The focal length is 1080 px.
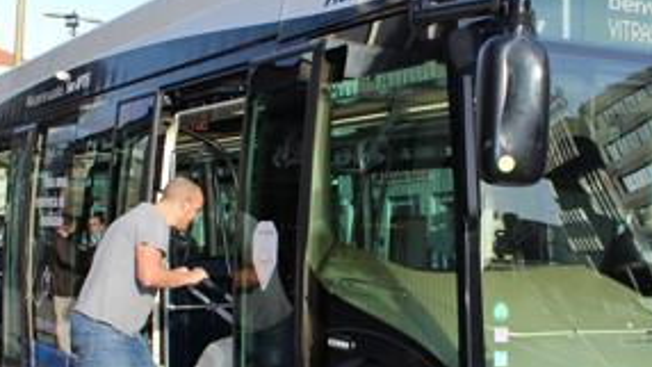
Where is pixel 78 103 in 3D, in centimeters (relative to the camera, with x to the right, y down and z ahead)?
(-193, -62, 865)

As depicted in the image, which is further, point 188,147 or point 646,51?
point 188,147

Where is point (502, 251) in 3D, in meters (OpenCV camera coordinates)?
(0.68, 0.26, 4.12)

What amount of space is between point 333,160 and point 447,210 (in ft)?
2.77

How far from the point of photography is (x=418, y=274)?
4.35m

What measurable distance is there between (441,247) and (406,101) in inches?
26.5

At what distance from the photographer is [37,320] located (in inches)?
354

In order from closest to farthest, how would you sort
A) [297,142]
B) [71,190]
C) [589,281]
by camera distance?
[589,281], [297,142], [71,190]

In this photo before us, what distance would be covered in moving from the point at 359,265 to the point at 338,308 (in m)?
0.21

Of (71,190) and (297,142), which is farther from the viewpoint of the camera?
(71,190)

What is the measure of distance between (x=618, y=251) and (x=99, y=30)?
571 cm

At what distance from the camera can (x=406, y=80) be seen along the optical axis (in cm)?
452

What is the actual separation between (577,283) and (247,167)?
2045 mm

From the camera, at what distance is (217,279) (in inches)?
246

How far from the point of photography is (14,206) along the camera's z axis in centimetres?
978

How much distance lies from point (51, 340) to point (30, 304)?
70cm

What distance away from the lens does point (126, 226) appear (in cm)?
586

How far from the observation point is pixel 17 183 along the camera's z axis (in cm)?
991

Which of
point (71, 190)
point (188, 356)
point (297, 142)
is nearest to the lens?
point (297, 142)

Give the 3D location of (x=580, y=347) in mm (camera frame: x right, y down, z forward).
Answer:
(978, 631, 4069)

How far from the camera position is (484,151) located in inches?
149

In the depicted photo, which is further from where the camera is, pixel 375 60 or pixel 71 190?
pixel 71 190

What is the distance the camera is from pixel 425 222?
14.3ft
